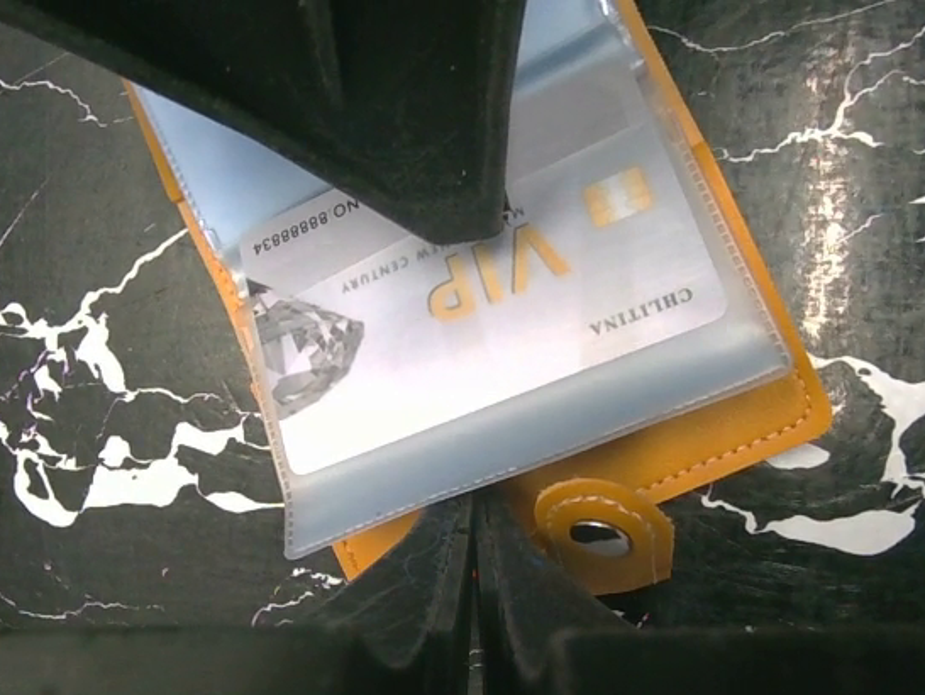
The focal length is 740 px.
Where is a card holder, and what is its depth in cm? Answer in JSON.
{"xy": [678, 402], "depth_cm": 12.6}
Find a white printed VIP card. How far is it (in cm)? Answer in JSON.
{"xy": [439, 329], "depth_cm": 14.1}
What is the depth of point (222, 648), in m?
0.033
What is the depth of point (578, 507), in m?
0.135
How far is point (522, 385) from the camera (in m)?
0.135
